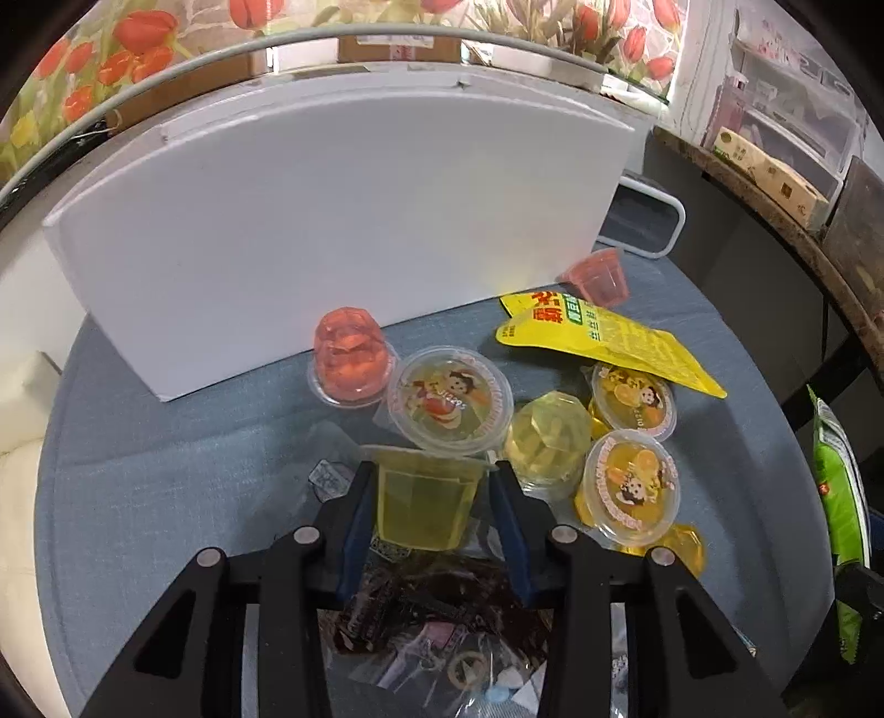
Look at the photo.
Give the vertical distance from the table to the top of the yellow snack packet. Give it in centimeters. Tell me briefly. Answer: It reaches 3.7 centimeters.
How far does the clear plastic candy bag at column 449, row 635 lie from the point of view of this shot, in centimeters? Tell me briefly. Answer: Estimated at 9.3 centimeters.
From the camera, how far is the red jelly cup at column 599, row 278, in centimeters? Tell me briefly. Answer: It's about 18.9 centimeters away.
